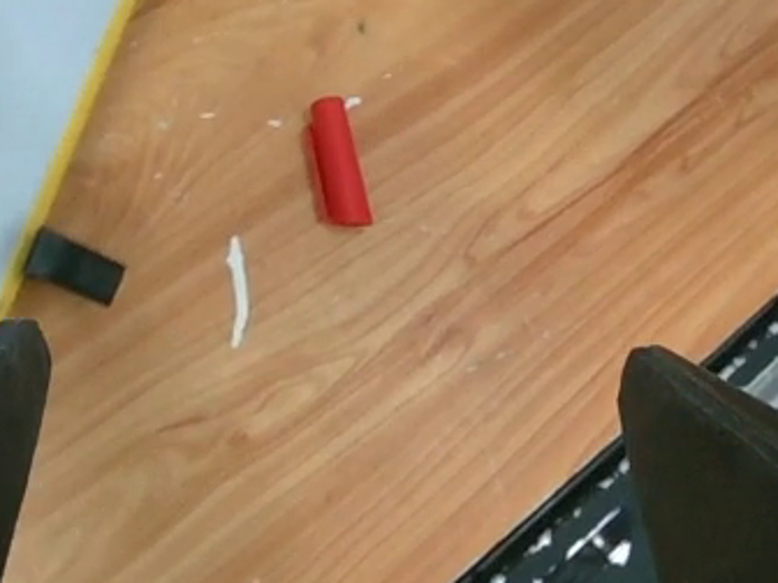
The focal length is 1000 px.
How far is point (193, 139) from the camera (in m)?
0.313
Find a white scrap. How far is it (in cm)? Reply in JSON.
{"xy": [239, 290], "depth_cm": 30.7}
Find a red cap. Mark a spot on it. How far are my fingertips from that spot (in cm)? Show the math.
Where the fingertips would meet: pixel (330, 359), depth ≈ 14.9 cm
Red cap: pixel (336, 163), depth ≈ 31.2 cm
Ahead = object depth - fingertip depth = 31.2 - 14.9 = 16.3 cm
Right of the fingertips ≈ 0.1 cm
Down from the fingertips ≈ -4.1 cm
Total distance = √(ahead² + right² + down²) = √(16.3² + 0.1² + (-4.1)²) = 16.8 cm
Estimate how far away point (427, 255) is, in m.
0.319
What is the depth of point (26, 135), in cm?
26.4
